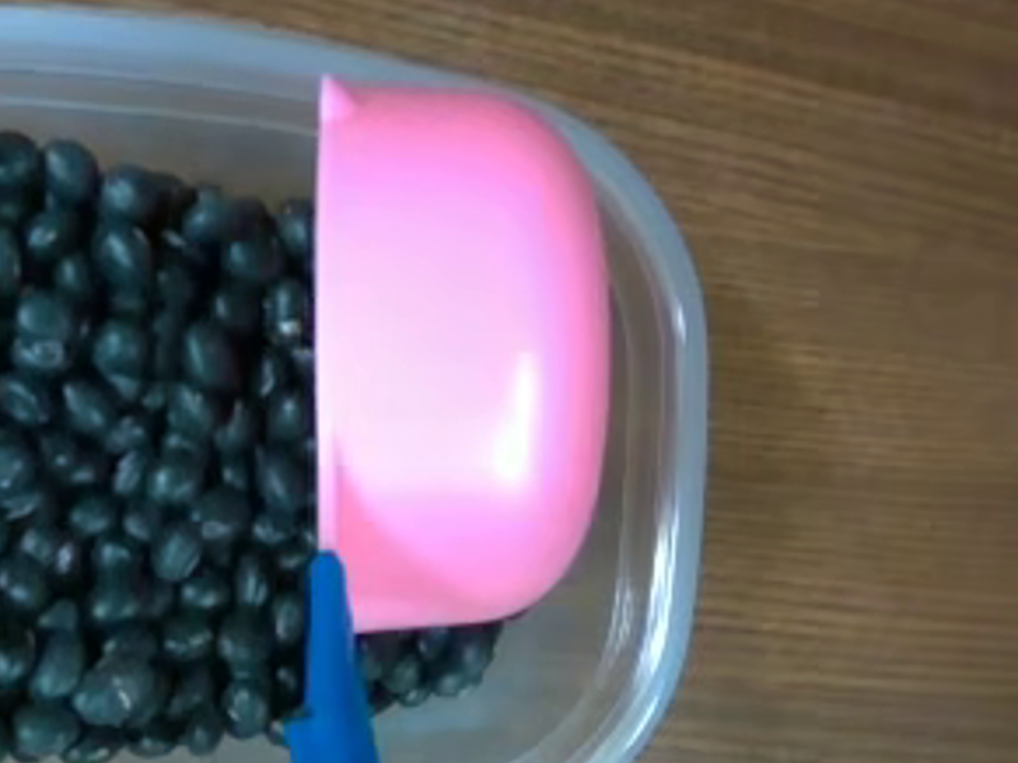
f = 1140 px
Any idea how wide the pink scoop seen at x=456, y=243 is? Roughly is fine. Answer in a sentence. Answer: Side to side, the width of the pink scoop seen at x=456, y=243 is about 4 centimeters.
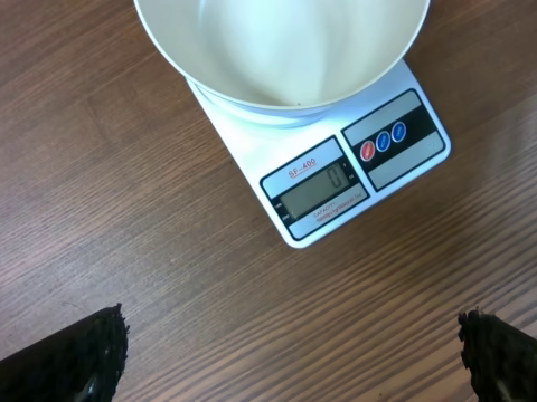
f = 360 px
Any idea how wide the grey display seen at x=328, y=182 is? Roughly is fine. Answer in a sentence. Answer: Side to side, the width of the grey display seen at x=328, y=182 is about 2 centimeters.
